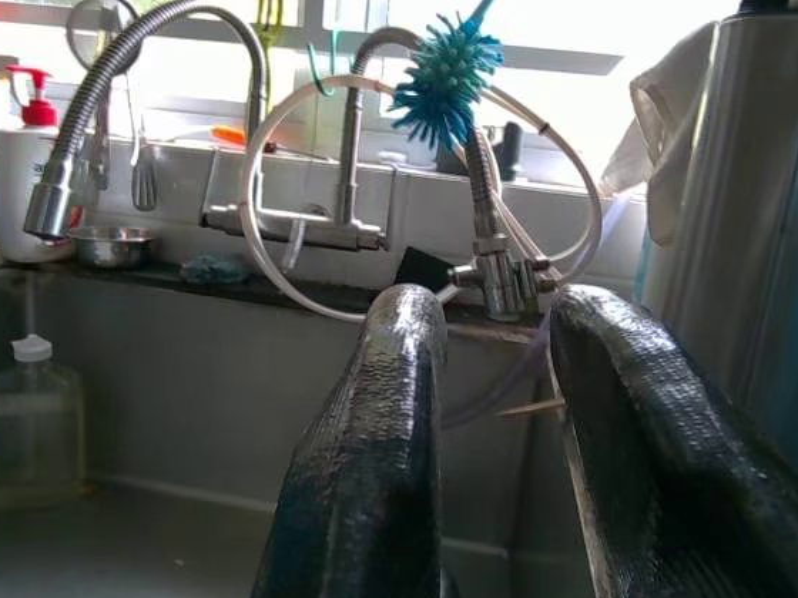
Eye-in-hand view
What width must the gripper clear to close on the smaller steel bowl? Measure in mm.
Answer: approximately 71 mm
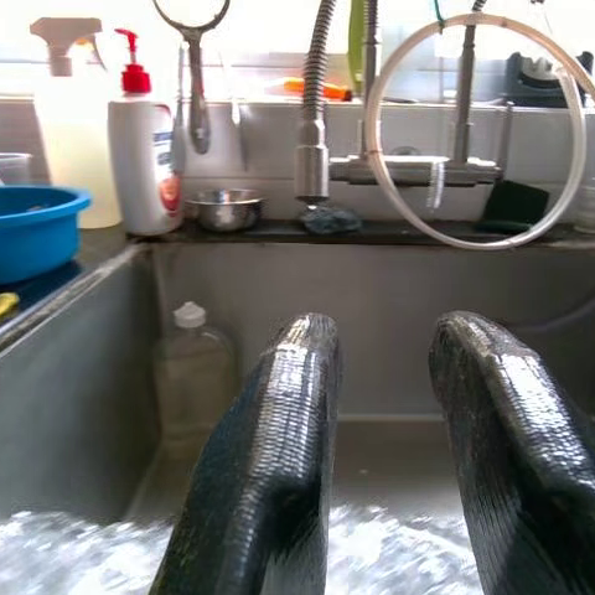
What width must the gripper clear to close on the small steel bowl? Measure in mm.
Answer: approximately 66 mm
